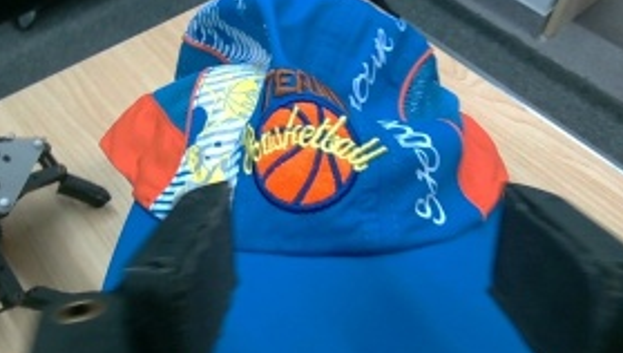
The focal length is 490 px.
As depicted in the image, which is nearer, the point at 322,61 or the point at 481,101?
the point at 322,61

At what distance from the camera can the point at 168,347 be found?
0.232 feet

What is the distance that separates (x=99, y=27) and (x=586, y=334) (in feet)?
5.782

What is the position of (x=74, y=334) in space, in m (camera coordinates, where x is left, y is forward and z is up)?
(0.030, 0.061, -0.020)

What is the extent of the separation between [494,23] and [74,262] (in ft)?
4.881

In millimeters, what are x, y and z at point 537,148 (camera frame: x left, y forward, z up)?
(-226, 480, 28)

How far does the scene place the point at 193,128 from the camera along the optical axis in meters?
0.184

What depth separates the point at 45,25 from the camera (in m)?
1.602

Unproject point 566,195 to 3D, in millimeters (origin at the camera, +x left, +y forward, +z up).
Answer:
(-239, 447, -18)

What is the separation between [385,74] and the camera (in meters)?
0.213

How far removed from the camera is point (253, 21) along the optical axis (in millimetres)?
184

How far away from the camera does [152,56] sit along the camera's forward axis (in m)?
0.561

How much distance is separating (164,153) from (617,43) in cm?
165.3

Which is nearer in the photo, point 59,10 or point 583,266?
point 583,266

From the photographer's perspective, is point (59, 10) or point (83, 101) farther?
point (59, 10)

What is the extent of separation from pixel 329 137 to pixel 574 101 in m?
1.413

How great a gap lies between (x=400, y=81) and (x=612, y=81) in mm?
1431

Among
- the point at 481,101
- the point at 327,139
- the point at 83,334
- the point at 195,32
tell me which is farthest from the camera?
the point at 481,101

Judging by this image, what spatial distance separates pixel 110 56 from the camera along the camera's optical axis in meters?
0.561

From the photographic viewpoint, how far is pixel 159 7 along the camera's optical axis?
1660 mm

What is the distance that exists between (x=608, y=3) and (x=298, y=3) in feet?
5.817

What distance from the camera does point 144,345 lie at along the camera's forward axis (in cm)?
7.1

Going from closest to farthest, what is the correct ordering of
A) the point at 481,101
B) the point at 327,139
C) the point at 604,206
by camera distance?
the point at 327,139 → the point at 604,206 → the point at 481,101
